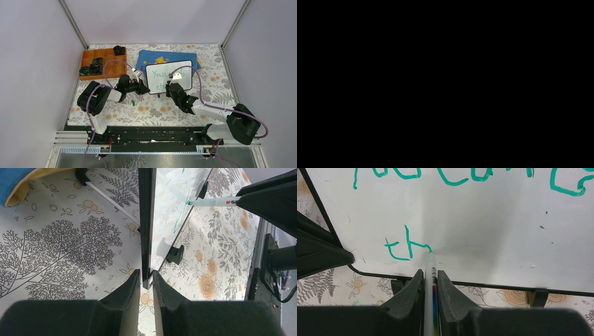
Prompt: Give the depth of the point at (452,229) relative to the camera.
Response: About 17.3 cm from the camera.

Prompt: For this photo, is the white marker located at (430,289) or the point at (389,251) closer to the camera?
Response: The white marker located at (430,289) is closer.

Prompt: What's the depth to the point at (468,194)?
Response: Depth: 14.9 cm.

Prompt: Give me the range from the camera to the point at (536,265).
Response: Its depth is about 18.7 cm.

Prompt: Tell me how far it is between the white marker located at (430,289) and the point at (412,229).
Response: Straight line: 7.6 cm.

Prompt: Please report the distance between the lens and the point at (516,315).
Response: Maybe 3.4 cm.

